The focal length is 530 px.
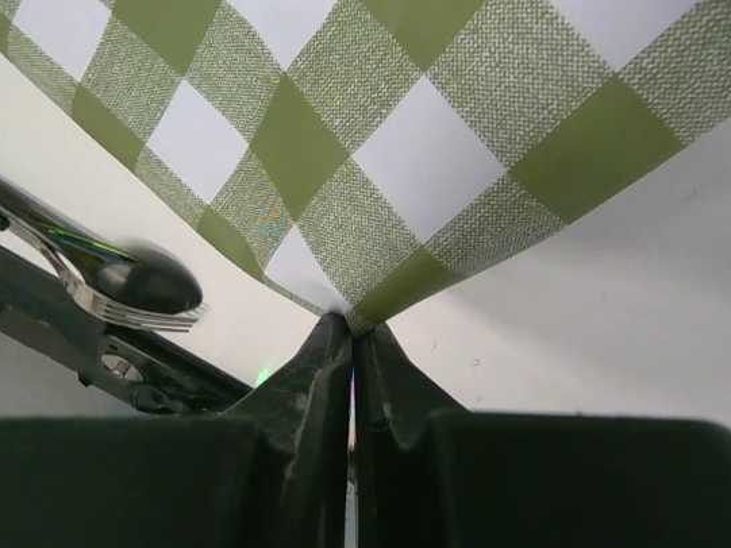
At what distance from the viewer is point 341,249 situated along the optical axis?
0.145 meters

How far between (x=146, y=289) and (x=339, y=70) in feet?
0.528

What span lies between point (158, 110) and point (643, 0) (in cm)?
13.2

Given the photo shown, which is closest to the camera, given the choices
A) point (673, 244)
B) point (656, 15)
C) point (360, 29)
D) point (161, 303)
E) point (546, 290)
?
point (656, 15)

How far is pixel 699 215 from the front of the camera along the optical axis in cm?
14.1

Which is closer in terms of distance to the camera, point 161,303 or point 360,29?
point 360,29

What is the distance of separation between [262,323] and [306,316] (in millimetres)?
30

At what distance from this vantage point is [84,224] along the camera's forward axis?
0.247m

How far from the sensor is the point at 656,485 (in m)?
0.031

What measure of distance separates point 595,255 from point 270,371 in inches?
7.71

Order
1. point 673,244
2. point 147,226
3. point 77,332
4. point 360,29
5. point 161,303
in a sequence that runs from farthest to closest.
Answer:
1. point 77,332
2. point 161,303
3. point 147,226
4. point 673,244
5. point 360,29

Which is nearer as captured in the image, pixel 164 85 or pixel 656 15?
pixel 656 15

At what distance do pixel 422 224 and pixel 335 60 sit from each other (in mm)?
48

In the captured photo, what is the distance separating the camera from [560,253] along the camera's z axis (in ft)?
0.545

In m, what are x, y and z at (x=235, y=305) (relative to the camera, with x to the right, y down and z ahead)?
(-0.063, 0.015, 0.258)

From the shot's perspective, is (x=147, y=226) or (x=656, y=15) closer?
(x=656, y=15)

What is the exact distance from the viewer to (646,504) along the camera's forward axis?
3.0 cm

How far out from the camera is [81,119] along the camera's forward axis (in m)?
0.172

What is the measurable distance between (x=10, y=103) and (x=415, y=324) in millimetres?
181

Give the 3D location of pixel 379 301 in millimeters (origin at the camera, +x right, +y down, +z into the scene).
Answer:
(4, 7, 141)

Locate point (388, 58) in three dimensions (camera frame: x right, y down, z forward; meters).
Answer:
(0.006, -0.053, 0.128)

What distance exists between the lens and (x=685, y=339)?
176 millimetres

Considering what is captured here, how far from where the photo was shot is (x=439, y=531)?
3.3 cm
